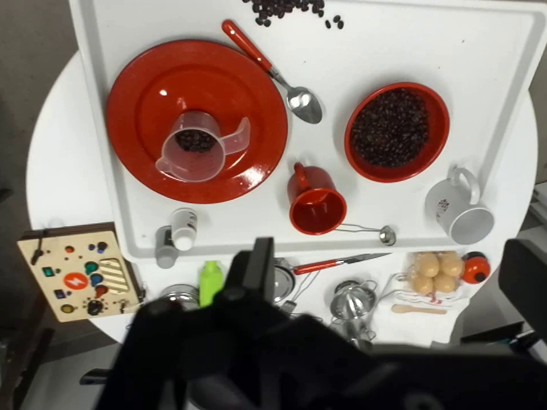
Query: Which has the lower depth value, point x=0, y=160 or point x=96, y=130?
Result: point x=96, y=130
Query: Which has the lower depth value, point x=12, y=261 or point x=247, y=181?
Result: point x=247, y=181
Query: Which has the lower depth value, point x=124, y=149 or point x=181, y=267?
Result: point x=124, y=149
